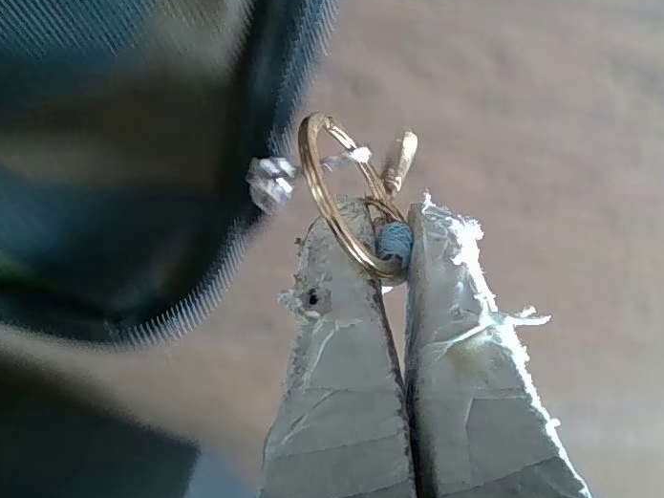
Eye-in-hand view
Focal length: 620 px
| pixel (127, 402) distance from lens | 51.7 cm. |
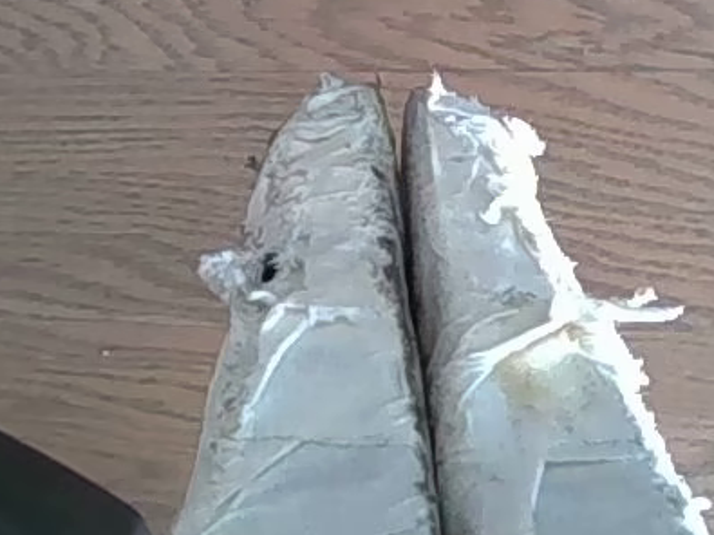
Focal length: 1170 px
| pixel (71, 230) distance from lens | 57.3 cm. |
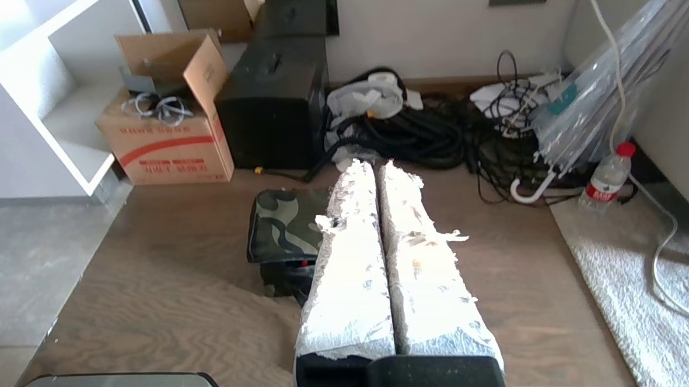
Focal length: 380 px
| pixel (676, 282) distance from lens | 82.1 cm. |
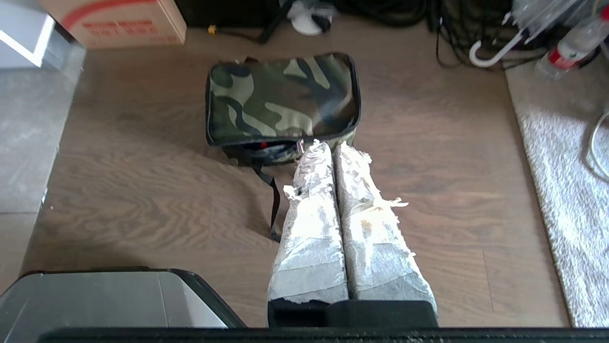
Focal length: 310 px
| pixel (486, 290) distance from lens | 64.6 cm. |
